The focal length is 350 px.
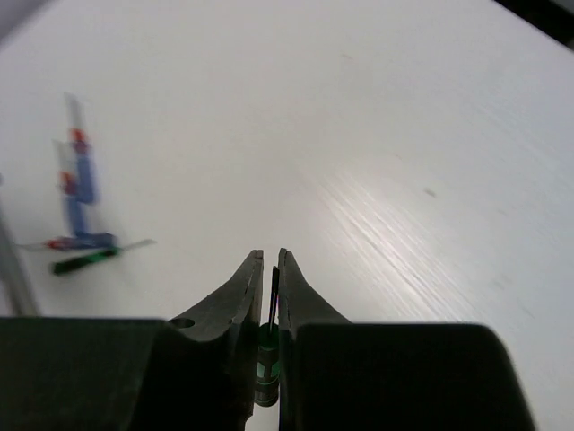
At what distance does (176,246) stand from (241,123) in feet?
0.595

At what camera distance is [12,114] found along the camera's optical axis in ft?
1.922

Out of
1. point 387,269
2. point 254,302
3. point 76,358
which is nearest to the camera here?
point 76,358

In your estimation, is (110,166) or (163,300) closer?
(163,300)

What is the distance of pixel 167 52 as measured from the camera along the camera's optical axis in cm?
53.2

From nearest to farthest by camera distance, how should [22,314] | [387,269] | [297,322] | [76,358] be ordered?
1. [76,358]
2. [297,322]
3. [387,269]
4. [22,314]

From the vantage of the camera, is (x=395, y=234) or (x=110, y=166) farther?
(x=110, y=166)

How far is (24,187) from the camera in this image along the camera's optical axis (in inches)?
21.11

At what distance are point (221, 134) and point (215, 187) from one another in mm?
75

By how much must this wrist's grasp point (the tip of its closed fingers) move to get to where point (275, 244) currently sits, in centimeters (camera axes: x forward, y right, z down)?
(26.2, -0.7, 1.1)

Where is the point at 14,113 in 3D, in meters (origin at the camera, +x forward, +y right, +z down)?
(0.584, -0.459, -0.180)

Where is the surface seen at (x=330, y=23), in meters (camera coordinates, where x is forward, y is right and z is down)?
(0.470, 0.058, -0.266)

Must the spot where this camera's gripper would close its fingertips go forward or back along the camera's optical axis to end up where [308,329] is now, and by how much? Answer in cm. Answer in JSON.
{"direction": "back", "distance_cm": 11.4}

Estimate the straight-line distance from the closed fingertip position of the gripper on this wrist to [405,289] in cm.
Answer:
25.6

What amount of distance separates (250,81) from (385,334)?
493 millimetres

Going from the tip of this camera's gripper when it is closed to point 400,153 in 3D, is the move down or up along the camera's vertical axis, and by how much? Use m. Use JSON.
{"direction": "up", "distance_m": 0.093}

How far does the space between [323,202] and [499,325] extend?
0.709ft

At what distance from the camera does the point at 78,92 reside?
1.834ft

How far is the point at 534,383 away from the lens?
316 millimetres

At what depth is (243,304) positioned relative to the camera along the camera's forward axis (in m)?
0.089

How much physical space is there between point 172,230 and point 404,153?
0.981 feet

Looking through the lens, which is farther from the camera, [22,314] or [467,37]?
[22,314]

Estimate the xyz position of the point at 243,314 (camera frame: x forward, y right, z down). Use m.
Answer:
(0.082, -0.010, 0.022)

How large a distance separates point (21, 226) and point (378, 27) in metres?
0.580

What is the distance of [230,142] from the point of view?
1.517 ft

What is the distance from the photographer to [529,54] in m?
0.391

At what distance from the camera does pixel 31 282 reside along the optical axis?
1.600 feet
